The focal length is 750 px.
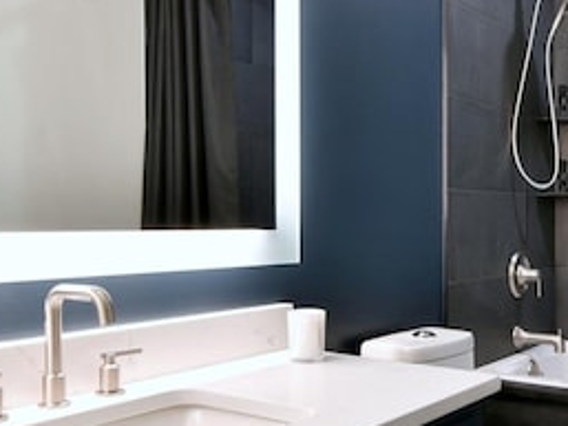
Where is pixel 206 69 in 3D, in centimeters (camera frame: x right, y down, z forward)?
(-16, -31, 168)

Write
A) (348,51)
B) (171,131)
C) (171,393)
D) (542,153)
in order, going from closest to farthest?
(171,393) → (171,131) → (348,51) → (542,153)

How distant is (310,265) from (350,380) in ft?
1.61

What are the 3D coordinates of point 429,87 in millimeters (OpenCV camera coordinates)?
(461, -396, 2302)

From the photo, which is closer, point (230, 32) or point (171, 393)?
point (171, 393)

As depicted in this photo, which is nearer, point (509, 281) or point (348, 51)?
point (348, 51)

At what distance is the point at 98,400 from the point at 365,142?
1.04 metres

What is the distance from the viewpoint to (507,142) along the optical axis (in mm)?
2746

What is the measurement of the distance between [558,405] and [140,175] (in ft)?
4.83

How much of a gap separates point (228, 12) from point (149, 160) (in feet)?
1.34

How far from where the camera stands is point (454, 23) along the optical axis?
242 cm

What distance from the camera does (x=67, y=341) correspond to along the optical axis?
1.34 metres

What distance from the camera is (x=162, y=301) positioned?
154cm

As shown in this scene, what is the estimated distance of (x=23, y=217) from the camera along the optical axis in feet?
4.49

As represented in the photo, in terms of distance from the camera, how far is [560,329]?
3.07 meters

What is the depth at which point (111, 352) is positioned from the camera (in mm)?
1387

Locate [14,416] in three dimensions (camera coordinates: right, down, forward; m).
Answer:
(-0.39, 0.31, 1.22)

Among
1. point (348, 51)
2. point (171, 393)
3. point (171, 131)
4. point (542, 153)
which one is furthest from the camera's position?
point (542, 153)

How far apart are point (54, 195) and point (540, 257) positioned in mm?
2150

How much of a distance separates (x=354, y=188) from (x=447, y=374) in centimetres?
69

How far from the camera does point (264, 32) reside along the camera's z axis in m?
1.78

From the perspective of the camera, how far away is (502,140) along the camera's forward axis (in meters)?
2.71

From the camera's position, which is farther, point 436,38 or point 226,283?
point 436,38
